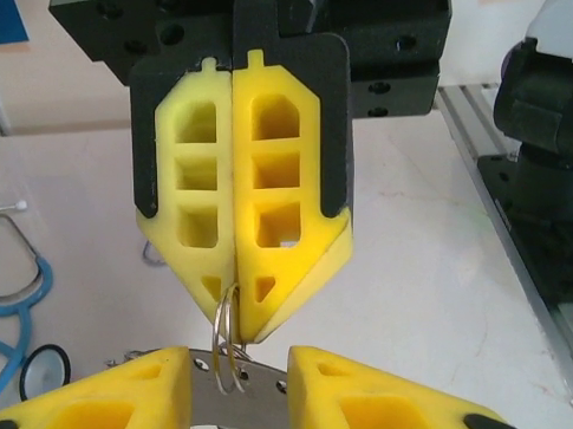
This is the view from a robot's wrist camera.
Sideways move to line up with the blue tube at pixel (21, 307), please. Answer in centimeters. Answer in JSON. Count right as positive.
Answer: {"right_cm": -18.3}
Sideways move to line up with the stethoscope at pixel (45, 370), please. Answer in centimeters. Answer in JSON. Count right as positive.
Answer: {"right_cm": -13.6}
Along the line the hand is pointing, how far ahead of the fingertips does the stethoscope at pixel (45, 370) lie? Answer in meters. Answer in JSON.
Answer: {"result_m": 0.176}
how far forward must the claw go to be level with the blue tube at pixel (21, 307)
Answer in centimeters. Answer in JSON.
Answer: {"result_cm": 24.7}
